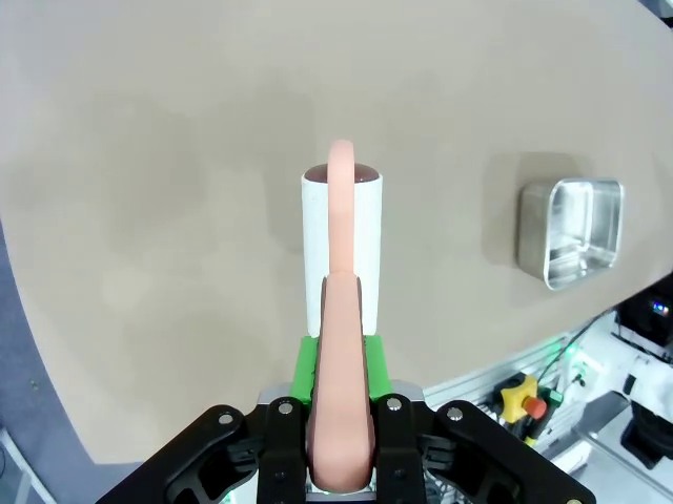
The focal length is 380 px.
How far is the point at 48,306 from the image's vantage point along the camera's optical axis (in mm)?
267

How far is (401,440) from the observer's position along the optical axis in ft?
0.302

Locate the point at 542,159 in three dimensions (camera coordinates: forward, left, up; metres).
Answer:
(0.415, -0.256, 0.122)

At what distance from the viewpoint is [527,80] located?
37.9 cm

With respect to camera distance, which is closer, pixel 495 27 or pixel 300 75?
pixel 300 75

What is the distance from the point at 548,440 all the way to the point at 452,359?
764 mm

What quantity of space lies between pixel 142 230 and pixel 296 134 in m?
0.150

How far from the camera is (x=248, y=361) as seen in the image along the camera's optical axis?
1.131 feet

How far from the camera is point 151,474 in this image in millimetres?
76

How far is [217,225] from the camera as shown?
1.001 ft

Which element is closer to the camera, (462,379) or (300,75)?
(300,75)

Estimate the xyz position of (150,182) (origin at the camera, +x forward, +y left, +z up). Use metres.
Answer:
(0.277, 0.147, 0.060)

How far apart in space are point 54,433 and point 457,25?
1.543 metres

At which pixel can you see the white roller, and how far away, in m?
(315,252), 0.197 m

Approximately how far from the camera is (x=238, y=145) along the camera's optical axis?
295 mm

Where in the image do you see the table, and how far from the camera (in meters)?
(159, 158), 0.275 meters

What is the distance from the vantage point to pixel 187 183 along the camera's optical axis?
0.288m

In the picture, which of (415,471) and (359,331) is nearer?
(415,471)

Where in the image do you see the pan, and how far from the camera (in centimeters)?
(571, 231), 46.5 centimeters

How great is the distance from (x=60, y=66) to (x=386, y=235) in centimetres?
33.4
